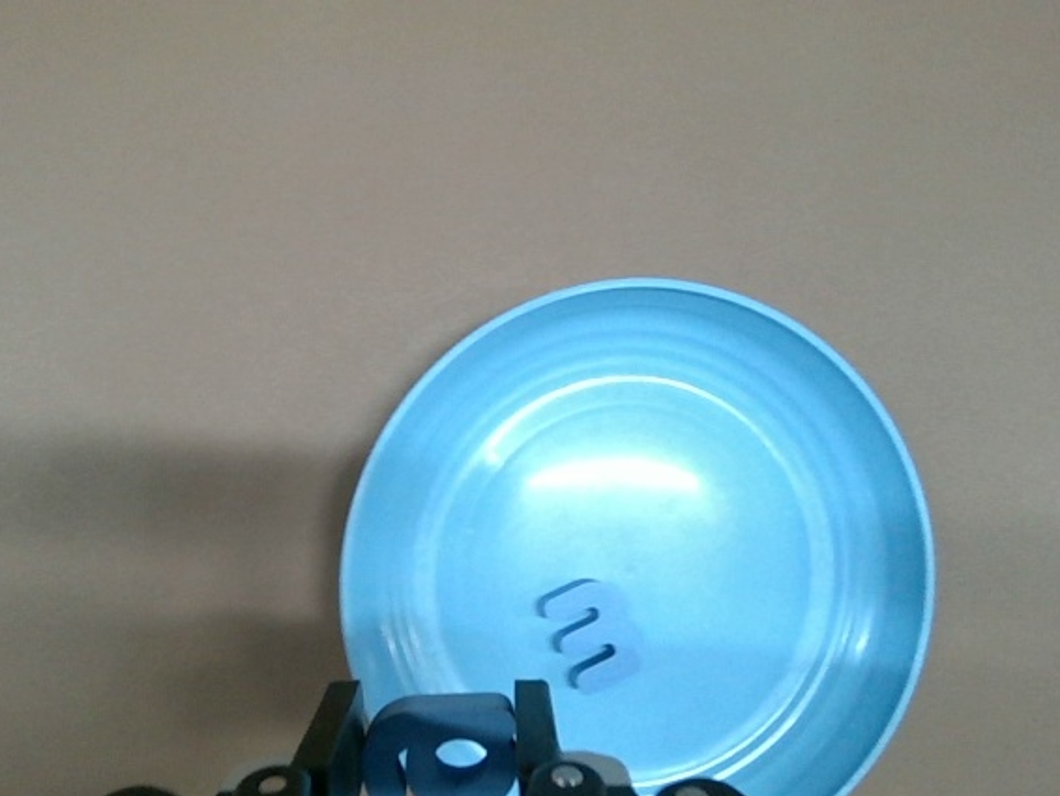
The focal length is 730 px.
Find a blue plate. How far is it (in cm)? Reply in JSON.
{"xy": [641, 501], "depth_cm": 25.4}
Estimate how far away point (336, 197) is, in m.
0.25
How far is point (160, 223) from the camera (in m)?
0.24
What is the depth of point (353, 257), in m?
0.25
